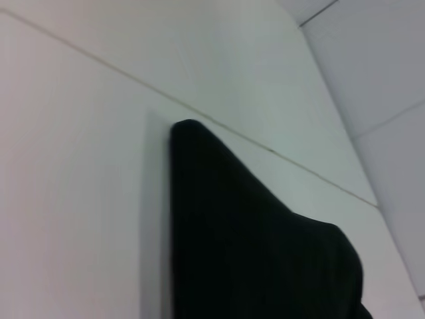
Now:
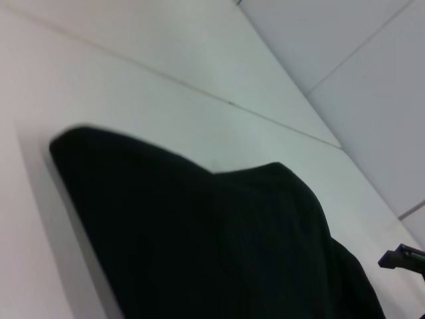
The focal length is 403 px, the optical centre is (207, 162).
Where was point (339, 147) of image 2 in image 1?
[375, 205]
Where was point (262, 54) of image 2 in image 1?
[316, 88]
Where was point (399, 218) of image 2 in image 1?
[419, 298]
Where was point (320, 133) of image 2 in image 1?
[358, 188]
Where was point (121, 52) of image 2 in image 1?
[166, 89]
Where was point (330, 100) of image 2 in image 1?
[377, 151]
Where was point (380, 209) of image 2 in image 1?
[403, 286]
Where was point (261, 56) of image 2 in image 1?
[315, 90]
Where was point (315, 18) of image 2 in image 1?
[381, 61]
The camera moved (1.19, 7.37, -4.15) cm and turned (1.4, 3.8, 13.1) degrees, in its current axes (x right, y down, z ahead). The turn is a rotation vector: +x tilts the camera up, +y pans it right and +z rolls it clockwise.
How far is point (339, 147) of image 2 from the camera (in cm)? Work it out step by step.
Match in image 1: (375, 205)
Lens distortion: small
With the camera's turn undone = (375, 205) rotated by (-1.4, -3.8, -13.1) degrees = (351, 178)
Parallax in y = 178 - 147 = 31 px
Pixels from centre = 178 - 162 = 16 px
Depth = (focal length · move down - pixels from centre · move ahead) / parallax = (403 · 7.37 - 16 · (-4.15)) / 31 = (2970.11 - (-66.4)) / 31 = 3036.51 / 31 = 98.0 cm
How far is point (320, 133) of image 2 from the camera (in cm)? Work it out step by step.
Match in image 1: (358, 188)
Lens distortion: small
With the camera's turn undone = (358, 188) rotated by (-1.4, -3.8, -13.1) degrees = (332, 166)
Parallax in y = 166 - 133 = 33 px
Pixels from centre = 166 - 162 = 4 px
Depth = (focal length · move down - pixels from centre · move ahead) / parallax = (403 · 7.37 - 4 · (-4.15)) / 33 = (2970.11 - (-16.6)) / 33 = 2986.71 / 33 = 90.5 cm
